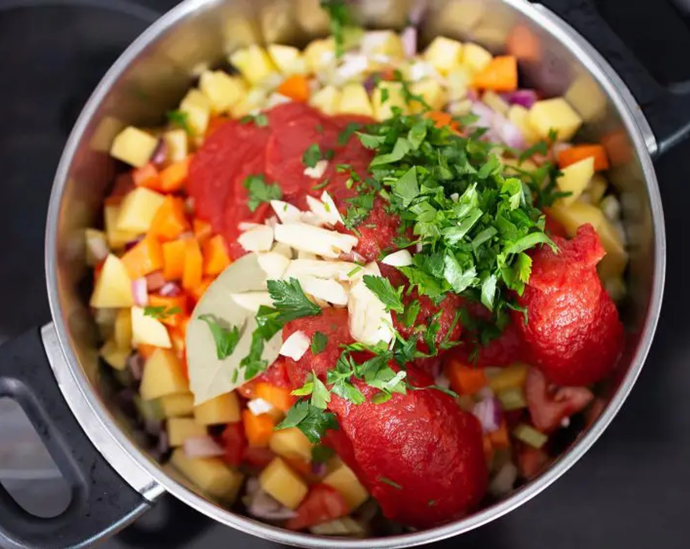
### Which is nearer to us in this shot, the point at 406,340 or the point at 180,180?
the point at 406,340

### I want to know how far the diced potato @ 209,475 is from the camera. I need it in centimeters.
43.8 cm

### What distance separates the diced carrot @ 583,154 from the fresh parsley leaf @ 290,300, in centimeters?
14.3 cm

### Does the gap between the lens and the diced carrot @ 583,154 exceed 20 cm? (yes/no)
yes

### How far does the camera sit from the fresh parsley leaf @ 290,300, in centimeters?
40.8 cm

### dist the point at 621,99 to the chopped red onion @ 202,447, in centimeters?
21.1 cm

